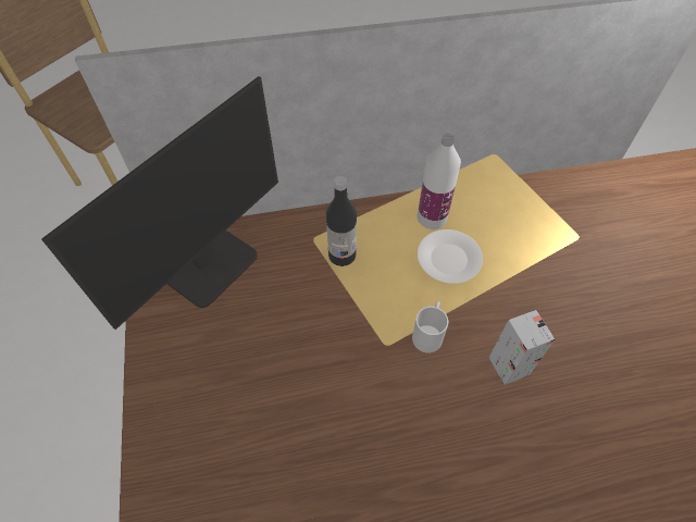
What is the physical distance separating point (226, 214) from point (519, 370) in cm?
81.5

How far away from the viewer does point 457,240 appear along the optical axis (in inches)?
59.30

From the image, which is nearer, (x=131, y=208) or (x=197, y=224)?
(x=131, y=208)

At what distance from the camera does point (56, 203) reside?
245.7cm

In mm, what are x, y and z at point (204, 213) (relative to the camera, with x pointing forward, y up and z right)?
(1328, 115, -347)

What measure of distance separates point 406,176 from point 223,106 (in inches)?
36.16

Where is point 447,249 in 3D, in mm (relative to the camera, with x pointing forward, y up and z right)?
(1497, 32, 278)

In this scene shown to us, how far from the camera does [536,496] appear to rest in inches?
45.10

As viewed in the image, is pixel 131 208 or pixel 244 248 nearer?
pixel 131 208

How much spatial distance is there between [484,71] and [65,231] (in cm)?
123.7

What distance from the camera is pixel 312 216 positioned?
157.0 cm

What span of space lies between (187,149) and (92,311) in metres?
1.27

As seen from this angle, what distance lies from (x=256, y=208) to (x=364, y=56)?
0.69 meters

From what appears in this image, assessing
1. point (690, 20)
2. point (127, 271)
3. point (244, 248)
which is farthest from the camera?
point (690, 20)

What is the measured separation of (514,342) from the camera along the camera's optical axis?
3.801ft

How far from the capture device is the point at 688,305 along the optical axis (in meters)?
1.40

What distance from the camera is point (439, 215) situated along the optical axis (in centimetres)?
149.1

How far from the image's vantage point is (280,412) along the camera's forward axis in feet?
4.11

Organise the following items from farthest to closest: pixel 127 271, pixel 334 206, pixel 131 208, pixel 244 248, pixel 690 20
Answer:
1. pixel 690 20
2. pixel 244 248
3. pixel 334 206
4. pixel 127 271
5. pixel 131 208

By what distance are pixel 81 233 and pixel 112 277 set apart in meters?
0.16

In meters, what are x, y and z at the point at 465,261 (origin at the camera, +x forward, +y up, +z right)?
(1.474, -0.001, 0.325)

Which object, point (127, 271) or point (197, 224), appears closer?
point (127, 271)

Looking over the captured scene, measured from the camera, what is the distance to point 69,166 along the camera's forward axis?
2.42m
